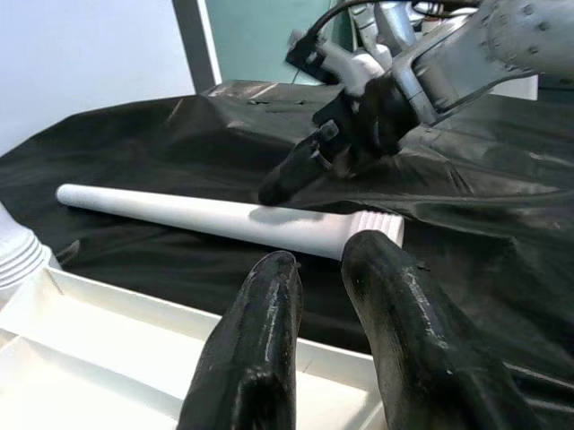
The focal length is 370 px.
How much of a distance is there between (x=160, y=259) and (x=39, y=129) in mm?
376

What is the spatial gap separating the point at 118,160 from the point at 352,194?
29.6 centimetres

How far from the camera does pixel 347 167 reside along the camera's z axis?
0.297 metres

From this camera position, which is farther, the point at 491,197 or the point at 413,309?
the point at 491,197

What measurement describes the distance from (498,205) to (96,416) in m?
0.362

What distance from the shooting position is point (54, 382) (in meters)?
0.240

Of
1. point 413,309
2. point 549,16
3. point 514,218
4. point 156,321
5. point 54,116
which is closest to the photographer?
point 413,309

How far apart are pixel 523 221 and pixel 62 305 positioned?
0.387 metres

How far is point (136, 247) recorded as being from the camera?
340mm

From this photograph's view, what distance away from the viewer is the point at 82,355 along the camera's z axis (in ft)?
0.803

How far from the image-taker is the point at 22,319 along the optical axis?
262 mm

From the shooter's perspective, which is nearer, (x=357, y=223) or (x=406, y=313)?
(x=406, y=313)

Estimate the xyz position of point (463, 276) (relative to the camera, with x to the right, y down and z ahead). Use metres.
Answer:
(0.133, 0.046, 0.280)

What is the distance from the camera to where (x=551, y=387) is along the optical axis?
217mm

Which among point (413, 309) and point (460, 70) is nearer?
point (413, 309)

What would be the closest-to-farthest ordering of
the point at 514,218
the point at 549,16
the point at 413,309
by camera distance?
the point at 413,309, the point at 549,16, the point at 514,218

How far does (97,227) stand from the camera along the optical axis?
1.209 feet

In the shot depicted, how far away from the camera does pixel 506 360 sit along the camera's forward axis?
22.9 centimetres

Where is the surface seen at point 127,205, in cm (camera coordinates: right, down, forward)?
(-16.7, -1.2, 37.1)

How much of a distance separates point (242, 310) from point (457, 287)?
24.7 cm

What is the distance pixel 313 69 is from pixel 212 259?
0.594 ft

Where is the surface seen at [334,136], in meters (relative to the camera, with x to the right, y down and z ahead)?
(0.033, -0.062, 0.279)

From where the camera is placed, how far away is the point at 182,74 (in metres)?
0.777
